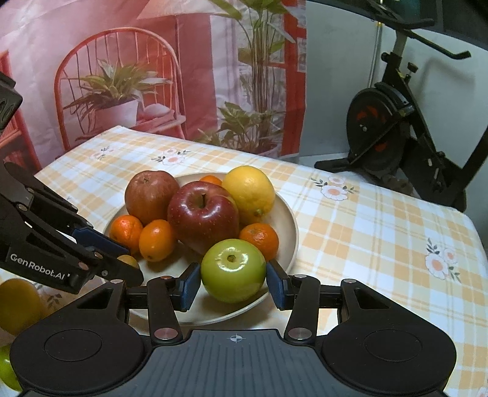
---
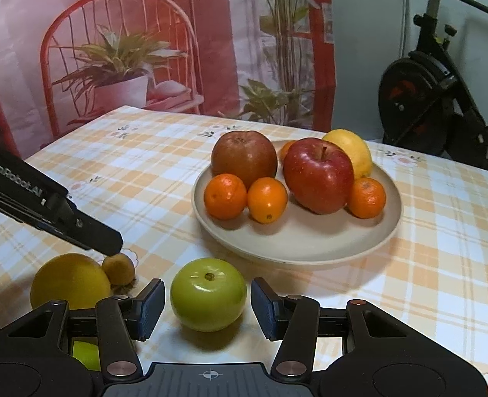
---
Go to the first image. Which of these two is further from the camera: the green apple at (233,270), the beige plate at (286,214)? beige plate
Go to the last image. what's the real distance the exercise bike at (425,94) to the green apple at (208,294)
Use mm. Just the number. 1254
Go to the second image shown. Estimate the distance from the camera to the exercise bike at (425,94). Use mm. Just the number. 974
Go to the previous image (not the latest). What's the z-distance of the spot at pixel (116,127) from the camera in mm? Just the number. 579
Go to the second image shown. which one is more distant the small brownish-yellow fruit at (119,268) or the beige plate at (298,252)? beige plate
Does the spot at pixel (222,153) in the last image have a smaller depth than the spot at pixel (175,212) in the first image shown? no
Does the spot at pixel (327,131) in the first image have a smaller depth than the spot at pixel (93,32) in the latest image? no
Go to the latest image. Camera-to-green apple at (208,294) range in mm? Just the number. 131
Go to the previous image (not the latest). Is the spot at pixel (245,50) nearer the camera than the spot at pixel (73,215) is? no
